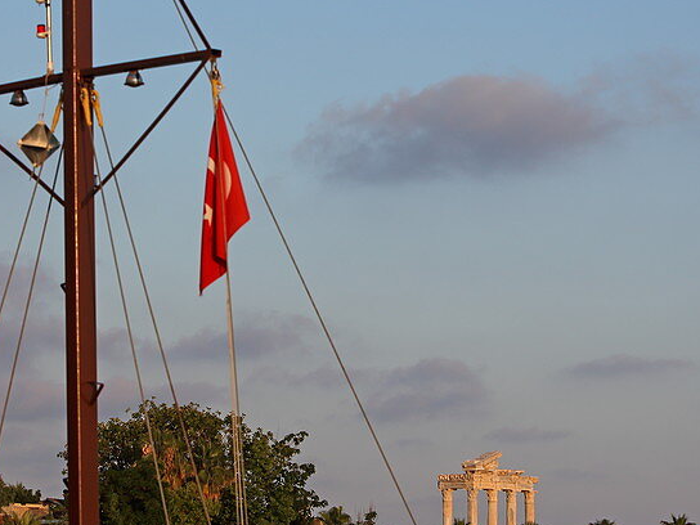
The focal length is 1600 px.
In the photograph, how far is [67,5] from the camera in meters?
17.9

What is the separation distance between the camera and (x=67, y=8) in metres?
17.9

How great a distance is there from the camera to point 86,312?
17349 mm

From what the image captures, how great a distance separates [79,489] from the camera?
56.4 feet

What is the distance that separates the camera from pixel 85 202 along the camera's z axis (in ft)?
57.3

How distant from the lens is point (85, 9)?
59.3 feet

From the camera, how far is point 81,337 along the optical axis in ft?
56.5
